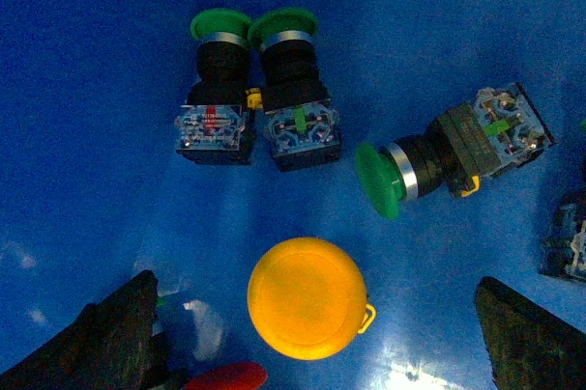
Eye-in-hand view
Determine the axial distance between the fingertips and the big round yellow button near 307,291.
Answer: That'd be 0.013m.
